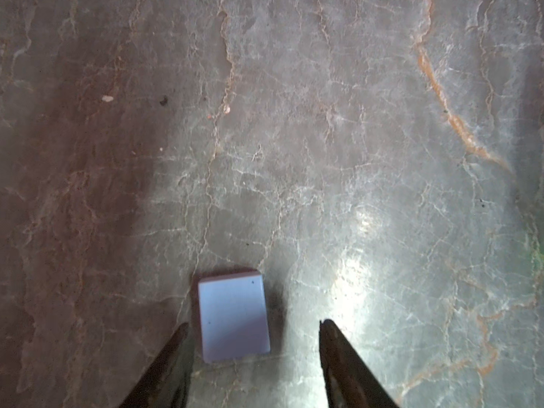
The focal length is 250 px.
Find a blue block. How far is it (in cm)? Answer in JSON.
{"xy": [231, 296], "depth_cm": 10.9}
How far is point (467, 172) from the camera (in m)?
0.139
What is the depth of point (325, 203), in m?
0.132
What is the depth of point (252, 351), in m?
0.105
